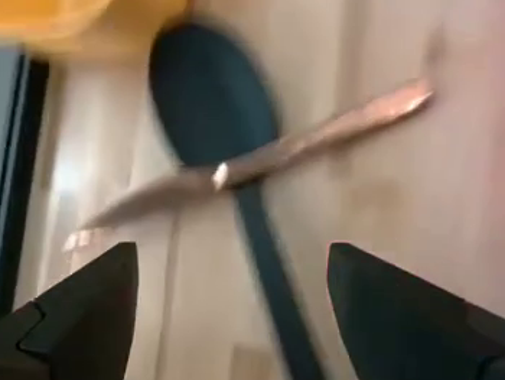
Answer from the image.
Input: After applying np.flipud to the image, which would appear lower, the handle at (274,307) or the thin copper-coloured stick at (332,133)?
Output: the thin copper-coloured stick
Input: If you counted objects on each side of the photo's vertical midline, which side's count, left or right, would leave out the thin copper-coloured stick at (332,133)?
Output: left
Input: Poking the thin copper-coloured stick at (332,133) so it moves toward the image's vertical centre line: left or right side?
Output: right
